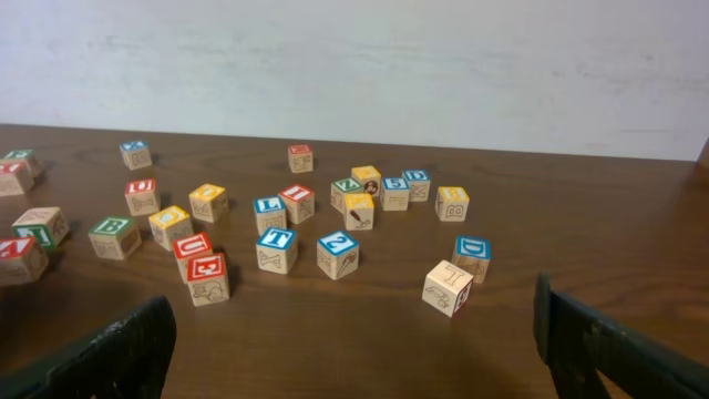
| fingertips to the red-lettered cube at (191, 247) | 27 cm. |
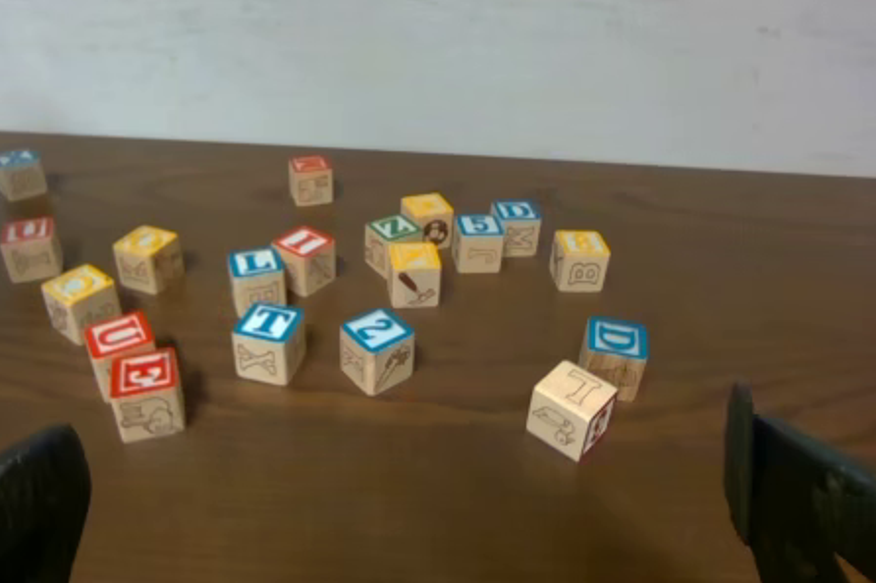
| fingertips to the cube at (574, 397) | 23 cm. |
